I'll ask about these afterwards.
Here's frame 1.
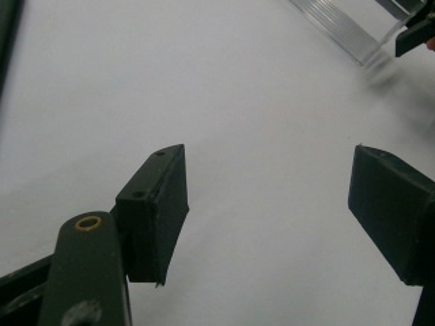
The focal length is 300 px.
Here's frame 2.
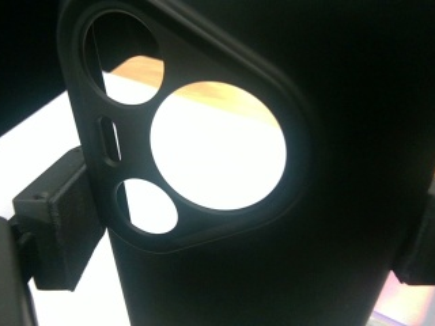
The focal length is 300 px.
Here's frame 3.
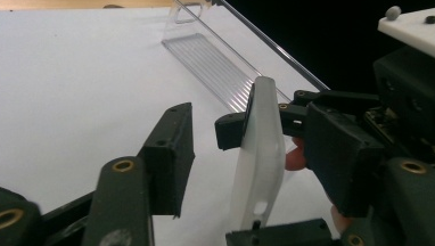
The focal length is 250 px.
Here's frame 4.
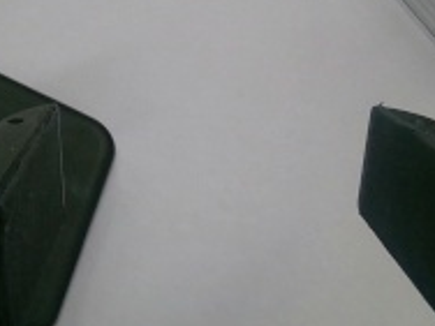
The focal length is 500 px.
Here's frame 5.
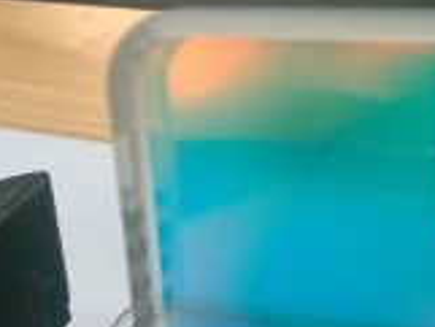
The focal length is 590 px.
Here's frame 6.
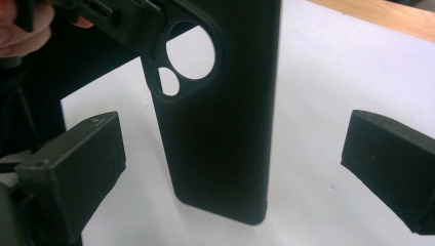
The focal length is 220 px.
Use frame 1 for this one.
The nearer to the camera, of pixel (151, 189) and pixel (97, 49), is pixel (151, 189).
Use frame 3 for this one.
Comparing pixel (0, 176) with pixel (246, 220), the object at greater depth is pixel (0, 176).
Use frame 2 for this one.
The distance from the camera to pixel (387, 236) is 0.076m.
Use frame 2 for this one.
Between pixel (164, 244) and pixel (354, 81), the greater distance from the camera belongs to pixel (164, 244).
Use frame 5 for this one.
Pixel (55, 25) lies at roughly 0.339m from the camera.
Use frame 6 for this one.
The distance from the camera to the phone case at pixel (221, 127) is 0.128m.
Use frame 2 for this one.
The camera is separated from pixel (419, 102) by 0.062m.
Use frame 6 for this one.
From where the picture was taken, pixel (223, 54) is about 0.105m away.
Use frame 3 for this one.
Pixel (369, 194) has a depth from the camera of 0.079m.
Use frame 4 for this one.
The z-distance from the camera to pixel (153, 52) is 0.211m.
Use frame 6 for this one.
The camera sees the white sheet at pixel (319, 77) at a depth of 0.306m.
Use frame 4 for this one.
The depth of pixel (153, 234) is 0.180m.
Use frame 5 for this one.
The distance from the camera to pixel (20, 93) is 0.312m.
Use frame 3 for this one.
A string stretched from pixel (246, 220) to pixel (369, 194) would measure 0.042m.
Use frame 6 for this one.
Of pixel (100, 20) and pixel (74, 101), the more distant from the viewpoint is pixel (74, 101).
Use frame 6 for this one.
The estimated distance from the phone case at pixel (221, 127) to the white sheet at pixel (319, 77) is 0.235m.
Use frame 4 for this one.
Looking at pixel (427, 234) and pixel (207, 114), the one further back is pixel (207, 114).
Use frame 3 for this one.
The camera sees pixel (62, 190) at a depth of 0.198m.
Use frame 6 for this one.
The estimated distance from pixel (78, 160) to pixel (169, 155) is 0.097m.
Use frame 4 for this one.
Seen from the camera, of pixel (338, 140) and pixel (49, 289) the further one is pixel (338, 140).
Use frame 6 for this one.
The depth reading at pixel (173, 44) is 0.444m.
